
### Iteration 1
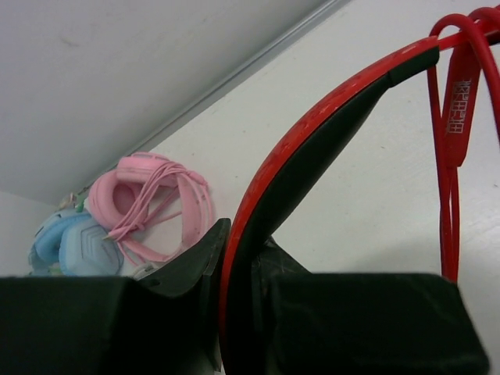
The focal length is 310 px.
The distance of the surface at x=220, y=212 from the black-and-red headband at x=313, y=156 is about 15.7 inches.
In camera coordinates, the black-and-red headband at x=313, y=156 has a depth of 3.6 inches.
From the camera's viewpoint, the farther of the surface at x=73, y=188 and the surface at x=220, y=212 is the surface at x=73, y=188.

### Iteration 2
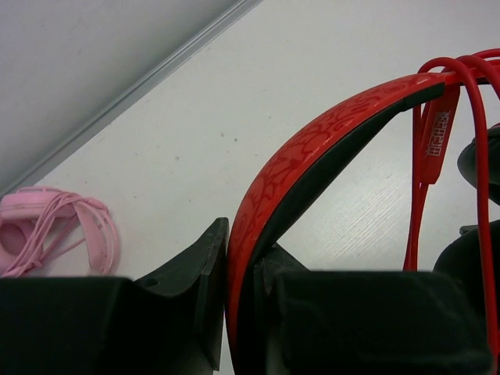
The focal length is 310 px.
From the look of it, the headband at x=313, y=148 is 3.4 inches from the camera.
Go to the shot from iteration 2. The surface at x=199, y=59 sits 23.3 inches from the camera.
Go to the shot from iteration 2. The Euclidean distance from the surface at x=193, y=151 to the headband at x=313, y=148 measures 18.2 inches.

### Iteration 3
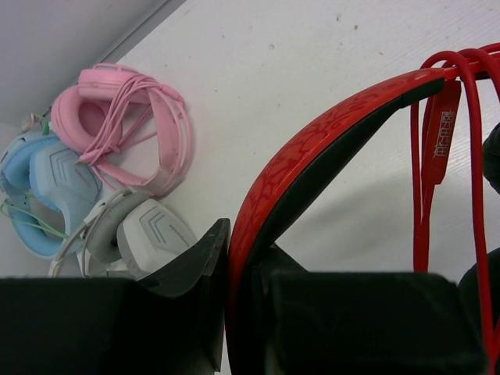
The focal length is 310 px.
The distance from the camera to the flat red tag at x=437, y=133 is 4.6 inches.

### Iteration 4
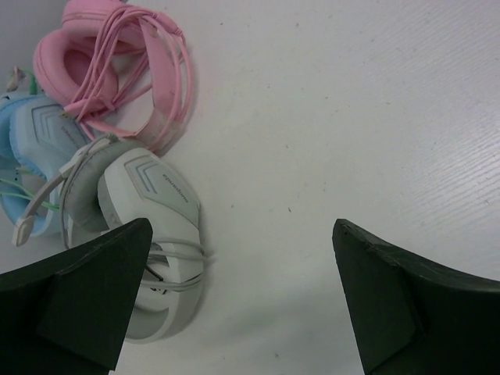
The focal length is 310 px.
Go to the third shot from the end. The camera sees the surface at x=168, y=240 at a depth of 19.3 inches.

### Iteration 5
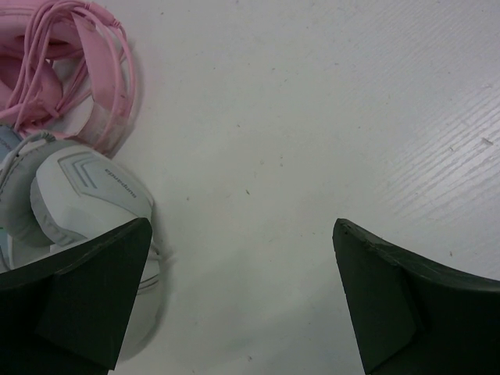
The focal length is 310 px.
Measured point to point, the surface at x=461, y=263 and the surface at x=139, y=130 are 12.6 inches apart.
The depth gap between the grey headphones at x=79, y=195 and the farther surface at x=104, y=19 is 3.1 inches.
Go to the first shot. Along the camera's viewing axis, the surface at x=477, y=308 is 12.1 inches out.
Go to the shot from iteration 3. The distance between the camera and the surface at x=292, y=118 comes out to 15.3 inches.
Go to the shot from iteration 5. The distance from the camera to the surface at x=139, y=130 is 13.4 inches.
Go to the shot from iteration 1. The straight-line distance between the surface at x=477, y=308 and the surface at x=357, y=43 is 15.2 inches.
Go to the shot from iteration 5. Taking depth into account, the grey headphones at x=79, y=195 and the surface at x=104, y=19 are 8.1 inches apart.
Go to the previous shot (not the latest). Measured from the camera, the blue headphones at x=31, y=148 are 14.8 inches away.
